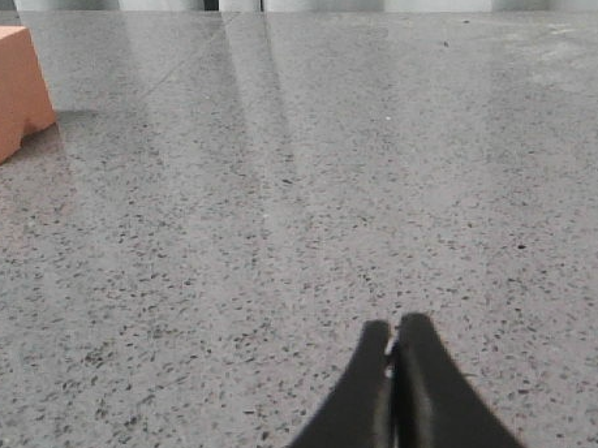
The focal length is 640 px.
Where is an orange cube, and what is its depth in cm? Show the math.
Pixel: (17, 111)
Edges: (18, 26), (18, 147)
Apparent size = 147 - 26 = 121 px
Actual size ~ 6.8 cm
Depth = focal length * actual size / apparent size = 640 * 6.8 / 121 = 36.0 cm
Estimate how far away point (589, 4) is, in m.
0.64
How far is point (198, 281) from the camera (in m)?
0.26
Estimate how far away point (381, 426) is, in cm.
7.9
